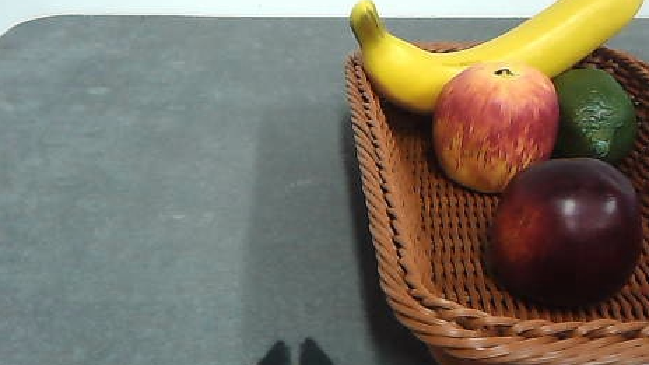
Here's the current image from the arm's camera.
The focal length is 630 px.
Q: Suppose a leash fixed at the camera lets a toy go as far as the banana at most. Could the toy get to the plum?
A: yes
Q: To line the green fruit at (593, 112) up horizontally with the red-yellow apple in the image, which way should it not slide, left or right?
A: right
Q: Would the banana need a longer hook than the plum to pull it in to the camera?
A: yes
